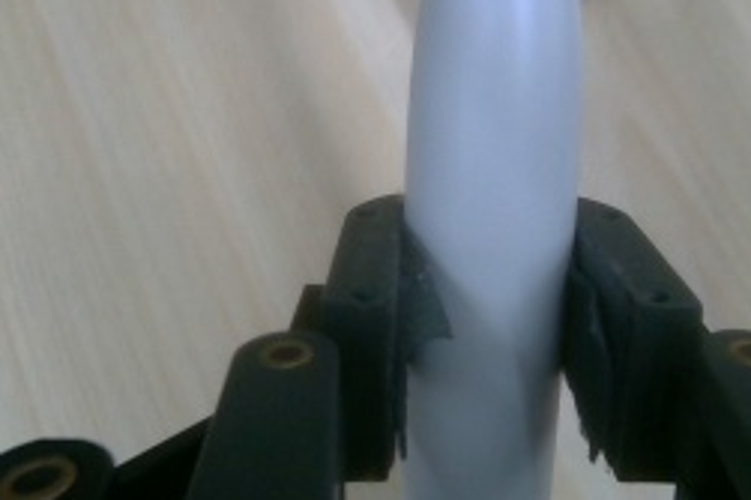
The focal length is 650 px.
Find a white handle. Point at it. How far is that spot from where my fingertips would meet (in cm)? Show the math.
Where the fingertips would meet: pixel (471, 253), depth ≈ 11.2 cm
White handle: pixel (492, 190), depth ≈ 8.7 cm
Forward = object depth − fingertip depth = 8.7 − 11.2 = -2.5 cm
Right of the fingertips ≈ 0.1 cm
Down from the fingertips ≈ -1.0 cm
Total distance = √(forward² + right² + down²) = √((-2.5)² + 0.1² + (-1.0)²) = 2.7 cm
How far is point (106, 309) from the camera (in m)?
0.17
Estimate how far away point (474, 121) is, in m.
0.09
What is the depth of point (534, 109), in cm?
8.6
